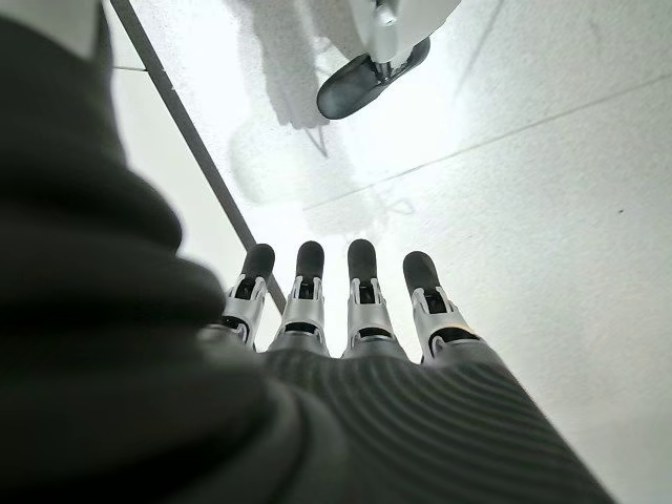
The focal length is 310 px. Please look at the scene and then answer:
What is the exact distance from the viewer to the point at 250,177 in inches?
22.89

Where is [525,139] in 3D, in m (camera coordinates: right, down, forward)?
(0.350, -0.188, 0.502)

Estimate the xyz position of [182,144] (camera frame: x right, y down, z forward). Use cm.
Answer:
(-20.1, -17.6, 49.4)

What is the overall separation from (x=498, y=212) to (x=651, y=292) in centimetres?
34.4

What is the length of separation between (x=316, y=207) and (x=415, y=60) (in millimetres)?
277

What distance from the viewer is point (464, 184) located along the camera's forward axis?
546 mm

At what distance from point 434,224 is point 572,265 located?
27.2 centimetres

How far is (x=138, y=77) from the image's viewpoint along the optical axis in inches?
17.25

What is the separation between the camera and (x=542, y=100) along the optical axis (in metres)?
0.476

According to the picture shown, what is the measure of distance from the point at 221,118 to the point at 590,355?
2.912 feet

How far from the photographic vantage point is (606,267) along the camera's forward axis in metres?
0.573

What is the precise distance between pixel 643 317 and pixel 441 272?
0.406 metres

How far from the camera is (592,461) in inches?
30.69

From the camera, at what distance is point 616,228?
53.9 cm

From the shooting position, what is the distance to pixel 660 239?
0.530m

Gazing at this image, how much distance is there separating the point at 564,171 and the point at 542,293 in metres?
0.240

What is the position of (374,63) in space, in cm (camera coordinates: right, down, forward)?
(9.3, -27.2, 44.2)

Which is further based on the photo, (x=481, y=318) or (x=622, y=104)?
(x=481, y=318)

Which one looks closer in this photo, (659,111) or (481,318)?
(659,111)

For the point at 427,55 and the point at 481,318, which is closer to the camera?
the point at 427,55

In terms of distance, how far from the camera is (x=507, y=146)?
0.511 m
